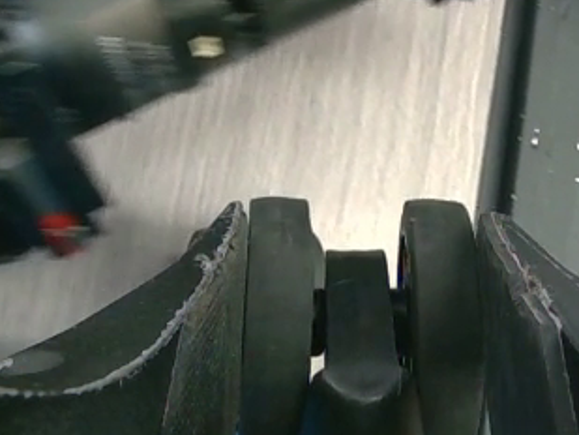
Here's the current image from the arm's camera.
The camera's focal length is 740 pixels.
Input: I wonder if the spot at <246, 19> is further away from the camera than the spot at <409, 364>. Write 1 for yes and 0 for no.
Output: 1
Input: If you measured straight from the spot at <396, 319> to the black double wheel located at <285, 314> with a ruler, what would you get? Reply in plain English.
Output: The distance from the spot at <396, 319> to the black double wheel located at <285, 314> is 2.1 cm.
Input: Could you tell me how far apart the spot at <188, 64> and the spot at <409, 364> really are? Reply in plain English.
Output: A straight line from the spot at <188, 64> to the spot at <409, 364> would be 10.6 cm long.
